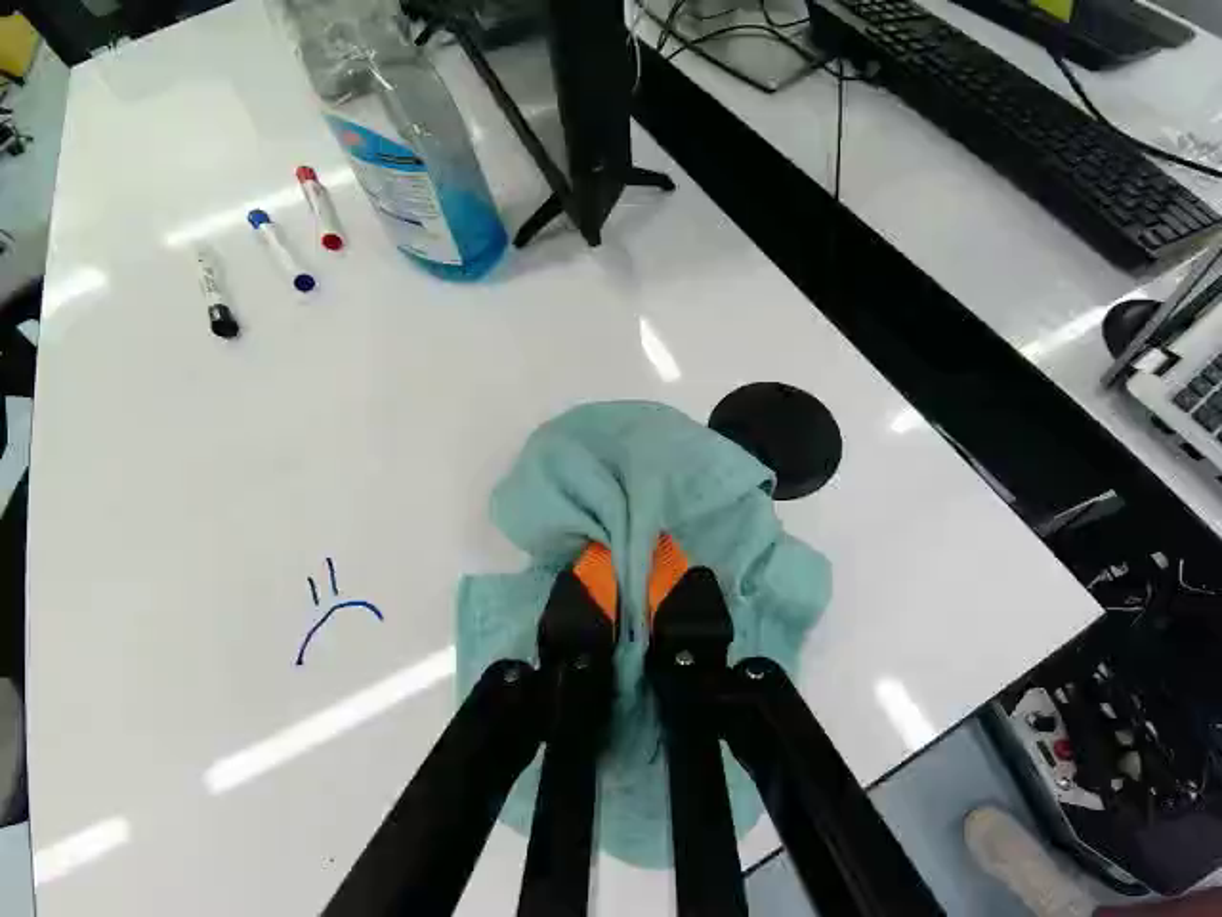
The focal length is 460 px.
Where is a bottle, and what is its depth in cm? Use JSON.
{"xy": [392, 115], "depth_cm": 27.7}
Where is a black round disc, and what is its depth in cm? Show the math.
Position in the image: (783, 425)
Opposite edges: (743, 389), (826, 481)
Size in pixels = sqrt((826 - 743)^2 + (481 - 389)^2) = 124 px
Physical size ≈ 8.5 cm
Depth = focal length * physical size / size in pixels = 460 * 8.5 / 124 = 31.5 cm
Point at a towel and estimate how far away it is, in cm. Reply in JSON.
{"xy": [617, 472], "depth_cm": 19.4}
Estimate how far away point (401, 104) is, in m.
0.276
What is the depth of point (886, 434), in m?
0.308
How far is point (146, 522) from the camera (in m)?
0.310
